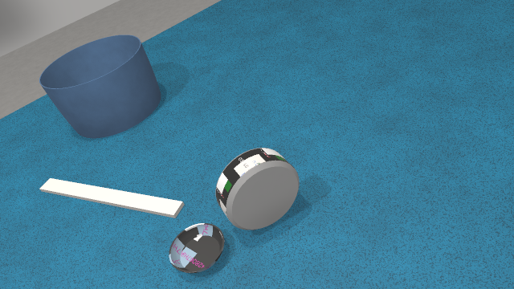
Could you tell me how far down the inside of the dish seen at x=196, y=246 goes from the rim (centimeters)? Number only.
1.1
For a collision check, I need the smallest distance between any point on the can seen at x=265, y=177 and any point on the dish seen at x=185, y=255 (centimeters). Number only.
1.7
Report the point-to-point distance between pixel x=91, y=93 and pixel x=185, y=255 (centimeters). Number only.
31.1
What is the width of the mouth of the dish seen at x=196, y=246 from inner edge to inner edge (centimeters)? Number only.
5.7
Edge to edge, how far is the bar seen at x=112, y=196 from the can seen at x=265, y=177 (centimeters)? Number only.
7.7
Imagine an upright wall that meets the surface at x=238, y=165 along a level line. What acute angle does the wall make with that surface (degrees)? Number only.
75
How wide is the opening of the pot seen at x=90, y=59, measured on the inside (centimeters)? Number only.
16.8
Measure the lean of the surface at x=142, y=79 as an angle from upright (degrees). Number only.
2
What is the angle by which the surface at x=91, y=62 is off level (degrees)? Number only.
89
